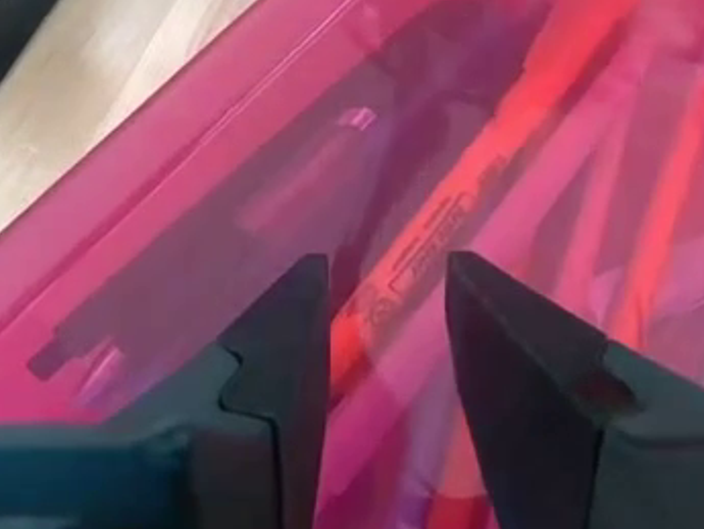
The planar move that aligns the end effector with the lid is 5.8 cm right and 2.5 cm up.
